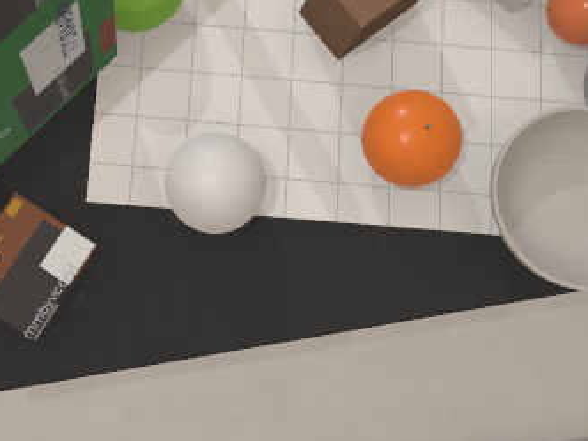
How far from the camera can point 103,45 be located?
61.1cm

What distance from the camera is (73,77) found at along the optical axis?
2.009ft

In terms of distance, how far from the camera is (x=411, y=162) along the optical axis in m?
0.632

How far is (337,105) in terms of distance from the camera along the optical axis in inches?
27.12

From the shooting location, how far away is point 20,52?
0.487 metres
